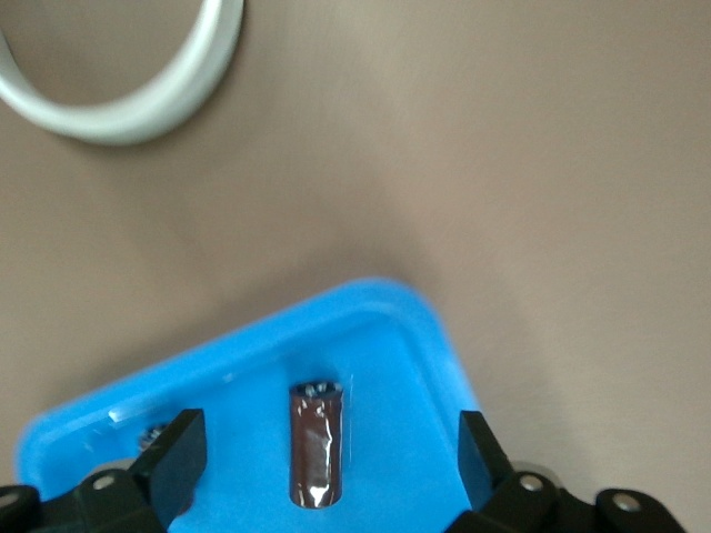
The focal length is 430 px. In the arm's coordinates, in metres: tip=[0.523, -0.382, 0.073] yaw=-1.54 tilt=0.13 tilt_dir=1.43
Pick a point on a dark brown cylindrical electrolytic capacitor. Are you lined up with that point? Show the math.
Dark brown cylindrical electrolytic capacitor: pixel (314, 459)
Spot straight below the gripper: (357, 375)
Offset right in the image ≈ -0.019 m
Offset up in the image ≈ -0.035 m
Image right, in the arm's axes = (cos(yaw), sin(yaw)) = (cos(-1.54), sin(-1.54)) = (0.031, -1.000)
Image up, in the arm's axes = (-sin(yaw), cos(yaw)) = (1.000, 0.031)
Move = offset right × image right + offset up × image up = -0.019 × (0.031, -1.000) + (-0.035) × (1.000, 0.031) = (-0.036, 0.018) m
Target = tip + move = (0.523, -0.382) + (-0.036, 0.018) = (0.487, -0.364) m
Distance to move = √((-0.036)² + 0.018²) = 0.040 m
Lined up (within 0.02 m)? 0.040 ≥ 0.02, so no
